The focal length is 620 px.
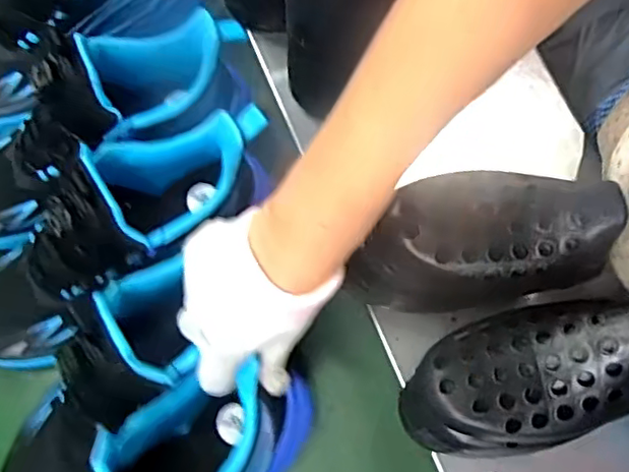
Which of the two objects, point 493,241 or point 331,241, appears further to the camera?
point 493,241

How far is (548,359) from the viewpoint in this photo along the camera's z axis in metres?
0.383

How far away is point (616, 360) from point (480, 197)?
5.01 inches

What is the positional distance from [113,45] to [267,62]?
0.471 feet

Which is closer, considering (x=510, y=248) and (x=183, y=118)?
(x=510, y=248)

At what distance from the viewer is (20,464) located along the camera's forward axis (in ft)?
1.418

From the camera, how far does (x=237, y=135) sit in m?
0.436

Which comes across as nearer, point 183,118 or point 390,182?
point 390,182

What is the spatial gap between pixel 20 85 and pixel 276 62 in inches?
8.56

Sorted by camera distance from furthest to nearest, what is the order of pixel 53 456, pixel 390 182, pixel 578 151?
pixel 578 151 > pixel 53 456 > pixel 390 182

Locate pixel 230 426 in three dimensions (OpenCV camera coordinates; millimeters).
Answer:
(-61, 139, 449)

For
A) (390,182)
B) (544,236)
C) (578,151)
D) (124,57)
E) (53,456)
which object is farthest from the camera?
(578,151)

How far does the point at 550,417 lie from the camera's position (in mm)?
382

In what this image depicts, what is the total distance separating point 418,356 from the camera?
0.489 m

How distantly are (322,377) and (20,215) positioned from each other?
0.268 metres

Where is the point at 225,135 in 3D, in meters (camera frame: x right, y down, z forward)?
(-0.063, -0.070, 0.439)

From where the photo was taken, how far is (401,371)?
0.487 metres

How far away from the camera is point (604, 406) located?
380 mm

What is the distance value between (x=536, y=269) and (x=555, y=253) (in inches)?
0.58

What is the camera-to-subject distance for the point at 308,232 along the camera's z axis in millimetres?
331

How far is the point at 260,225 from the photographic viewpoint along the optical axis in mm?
345

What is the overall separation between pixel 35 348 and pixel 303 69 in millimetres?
291

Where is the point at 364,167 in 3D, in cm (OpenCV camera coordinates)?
(2.5, -3.4, 31.2)
